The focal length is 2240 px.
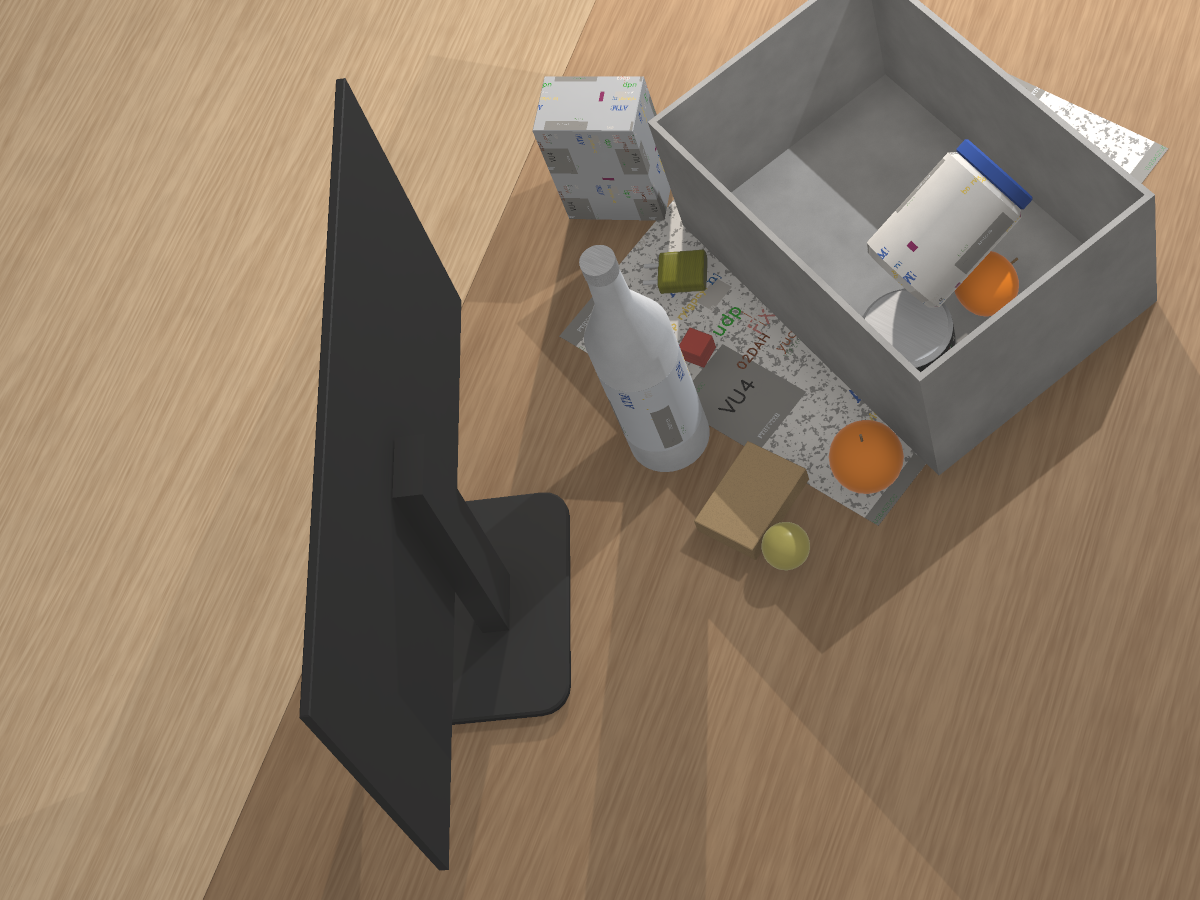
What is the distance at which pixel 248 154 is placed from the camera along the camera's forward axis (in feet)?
11.17

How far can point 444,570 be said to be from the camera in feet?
6.25

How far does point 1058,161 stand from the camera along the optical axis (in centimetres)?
200.1

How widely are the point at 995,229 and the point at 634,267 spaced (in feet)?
1.24

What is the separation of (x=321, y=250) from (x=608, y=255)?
152.3 cm

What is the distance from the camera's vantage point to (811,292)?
195.9 cm

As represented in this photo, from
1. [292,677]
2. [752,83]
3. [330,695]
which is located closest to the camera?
[330,695]

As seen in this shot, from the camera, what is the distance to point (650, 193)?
2.16 m

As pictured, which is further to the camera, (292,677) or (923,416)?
(292,677)

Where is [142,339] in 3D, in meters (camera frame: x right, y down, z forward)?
(-0.670, -0.162, 3.282)

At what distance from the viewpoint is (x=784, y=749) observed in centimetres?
191.3

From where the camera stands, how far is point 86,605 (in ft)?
10.12

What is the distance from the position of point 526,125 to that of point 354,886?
5.310 ft

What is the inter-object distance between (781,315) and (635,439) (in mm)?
196

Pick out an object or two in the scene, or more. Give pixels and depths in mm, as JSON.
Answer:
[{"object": "plug", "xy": [680, 271], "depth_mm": 2145}, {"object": "monitor", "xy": [412, 520], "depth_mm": 1824}]

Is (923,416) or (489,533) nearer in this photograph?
(923,416)

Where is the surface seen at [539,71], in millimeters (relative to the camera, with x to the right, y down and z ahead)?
(-90, -566, 3354)

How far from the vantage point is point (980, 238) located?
1970mm
